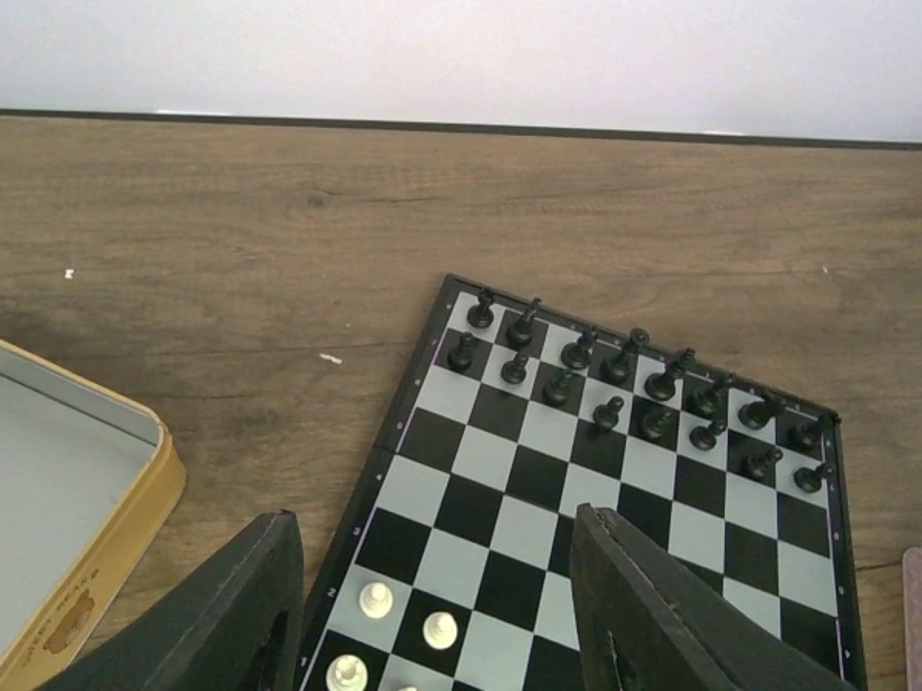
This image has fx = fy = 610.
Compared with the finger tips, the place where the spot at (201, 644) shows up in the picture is lower.
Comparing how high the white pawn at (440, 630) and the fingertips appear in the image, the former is lower.
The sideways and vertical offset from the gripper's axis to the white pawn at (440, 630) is 0.1 in to the right and 7.0 in down.
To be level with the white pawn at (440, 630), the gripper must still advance 5.0 in.
